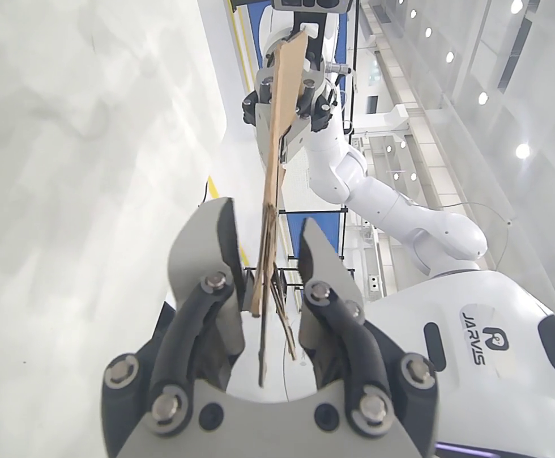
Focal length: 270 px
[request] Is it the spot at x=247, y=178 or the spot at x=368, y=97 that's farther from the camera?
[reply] spot at x=368, y=97
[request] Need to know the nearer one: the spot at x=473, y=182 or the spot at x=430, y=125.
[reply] spot at x=473, y=182
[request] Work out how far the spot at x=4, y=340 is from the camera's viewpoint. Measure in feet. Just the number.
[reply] 0.6
